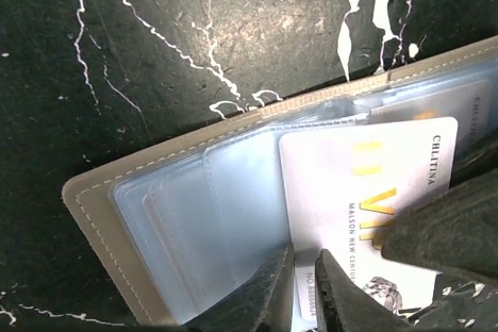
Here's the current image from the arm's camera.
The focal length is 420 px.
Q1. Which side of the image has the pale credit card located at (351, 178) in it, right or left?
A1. right

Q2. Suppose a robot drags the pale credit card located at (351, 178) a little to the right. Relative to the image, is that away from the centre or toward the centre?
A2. away from the centre

